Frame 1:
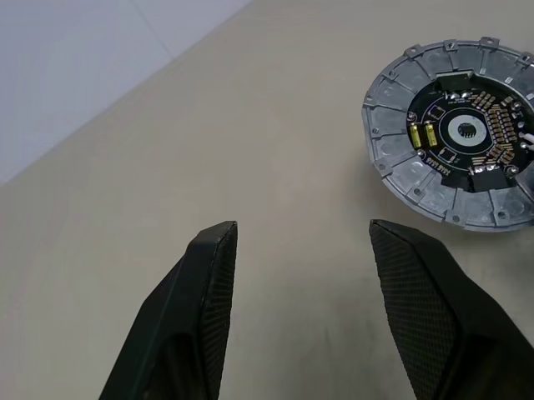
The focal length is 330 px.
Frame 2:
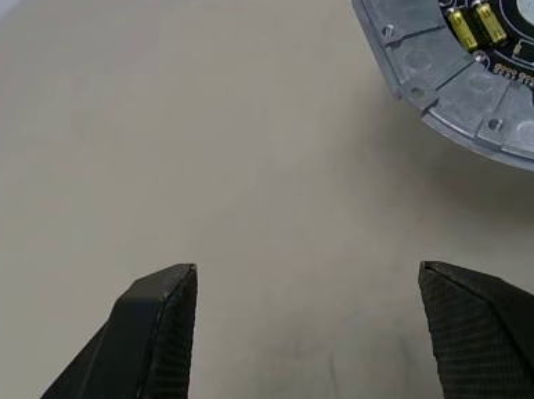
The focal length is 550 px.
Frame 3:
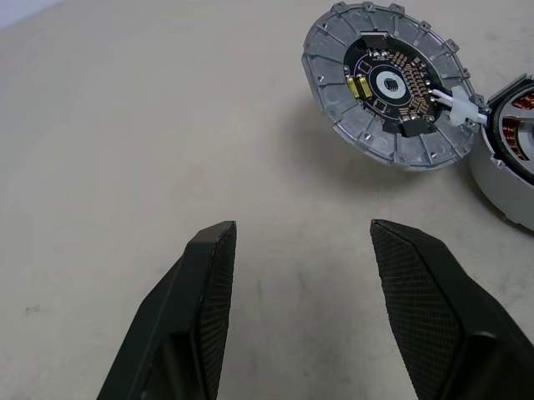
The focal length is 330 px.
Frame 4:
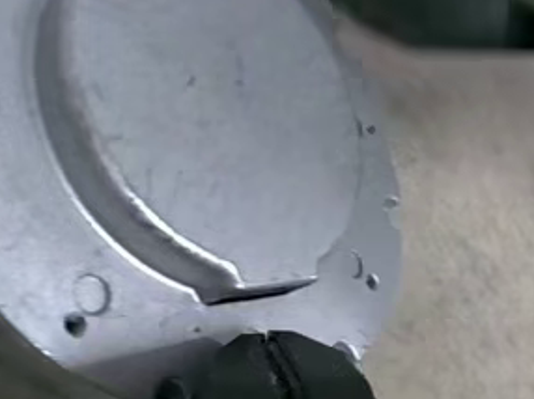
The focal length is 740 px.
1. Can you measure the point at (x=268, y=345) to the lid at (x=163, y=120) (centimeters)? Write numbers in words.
Three centimetres
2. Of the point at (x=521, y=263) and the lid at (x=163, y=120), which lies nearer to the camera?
The lid at (x=163, y=120)
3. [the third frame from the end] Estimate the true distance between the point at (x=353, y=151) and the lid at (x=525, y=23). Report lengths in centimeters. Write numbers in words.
Seven centimetres
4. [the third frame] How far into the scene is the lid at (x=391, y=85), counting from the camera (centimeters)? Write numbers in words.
Sixteen centimetres
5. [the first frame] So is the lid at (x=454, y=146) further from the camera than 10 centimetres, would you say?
Yes
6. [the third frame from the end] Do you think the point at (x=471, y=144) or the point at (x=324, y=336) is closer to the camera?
The point at (x=471, y=144)
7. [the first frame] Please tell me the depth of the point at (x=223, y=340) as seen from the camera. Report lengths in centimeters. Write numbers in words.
Eight centimetres
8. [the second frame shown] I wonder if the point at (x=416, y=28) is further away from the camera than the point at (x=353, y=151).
No
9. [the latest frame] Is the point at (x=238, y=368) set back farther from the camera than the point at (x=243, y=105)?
No
